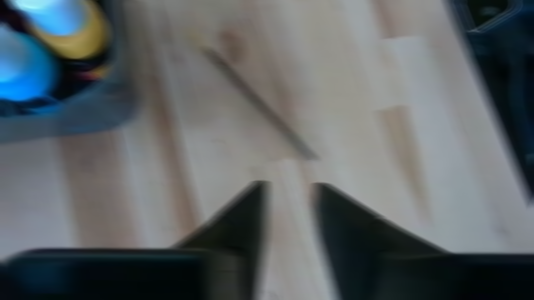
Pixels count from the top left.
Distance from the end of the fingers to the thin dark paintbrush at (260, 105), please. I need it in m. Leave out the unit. 0.141
